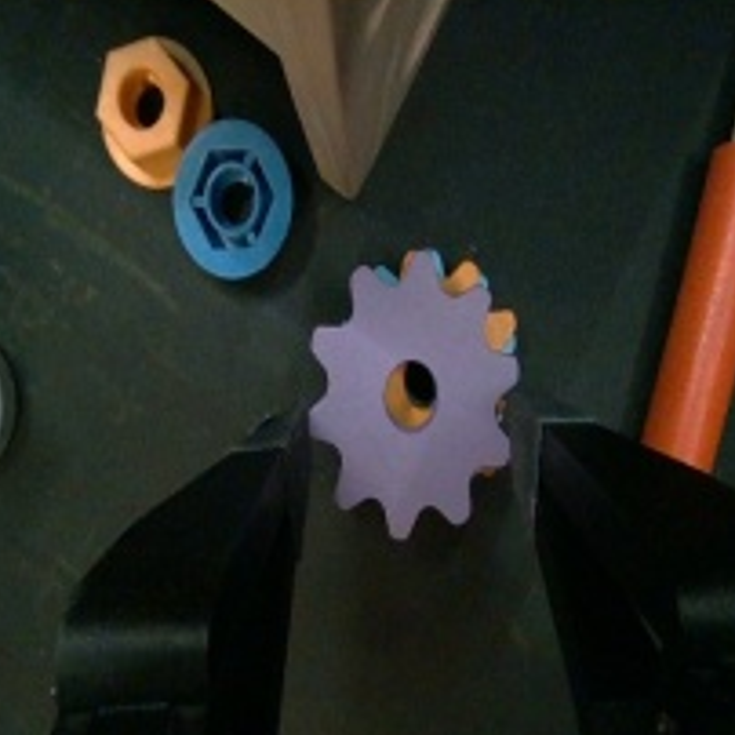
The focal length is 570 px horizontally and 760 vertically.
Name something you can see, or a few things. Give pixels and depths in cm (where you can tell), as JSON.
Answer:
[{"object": "orange nut", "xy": [143, 103], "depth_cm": 17.0}, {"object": "purple gear", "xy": [409, 402]}, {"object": "orange-handled screwdriver", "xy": [722, 292], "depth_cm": 15.8}, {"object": "blue gear", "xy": [238, 198], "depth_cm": 17.2}, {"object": "orange gear", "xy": [463, 285]}]

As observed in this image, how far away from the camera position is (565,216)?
17.4 cm

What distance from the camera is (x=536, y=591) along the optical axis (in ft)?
0.588

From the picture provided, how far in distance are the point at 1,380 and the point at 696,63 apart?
0.731ft

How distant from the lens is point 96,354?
17.6 centimetres

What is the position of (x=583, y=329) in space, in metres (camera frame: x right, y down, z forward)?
(0.067, -0.009, 0.175)

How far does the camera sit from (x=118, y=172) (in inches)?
6.86

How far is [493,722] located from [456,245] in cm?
11.3

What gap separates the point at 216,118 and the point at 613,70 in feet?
0.402

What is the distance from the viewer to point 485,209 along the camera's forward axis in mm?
174

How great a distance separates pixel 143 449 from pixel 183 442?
0.041 feet

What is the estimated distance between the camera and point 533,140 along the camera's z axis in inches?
6.84

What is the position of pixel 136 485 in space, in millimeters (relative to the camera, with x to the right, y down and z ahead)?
(-71, 27, 178)

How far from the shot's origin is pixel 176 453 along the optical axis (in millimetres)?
177

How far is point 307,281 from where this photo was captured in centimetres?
17.5
